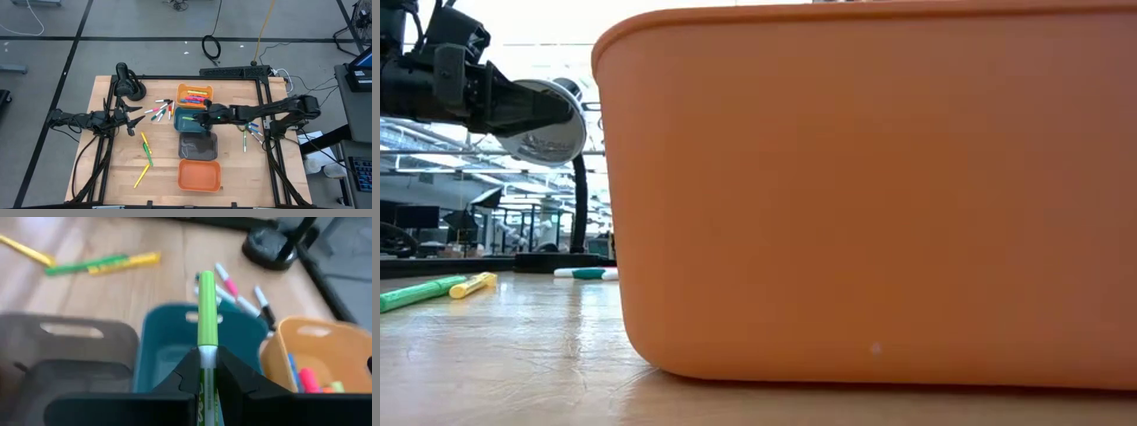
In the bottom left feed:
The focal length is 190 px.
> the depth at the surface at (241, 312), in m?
0.231
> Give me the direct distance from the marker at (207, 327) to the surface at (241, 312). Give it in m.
0.143
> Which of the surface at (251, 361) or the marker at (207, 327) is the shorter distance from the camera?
marker at (207, 327)
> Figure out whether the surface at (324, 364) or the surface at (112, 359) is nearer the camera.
surface at (112, 359)
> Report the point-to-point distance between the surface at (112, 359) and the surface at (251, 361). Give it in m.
0.174
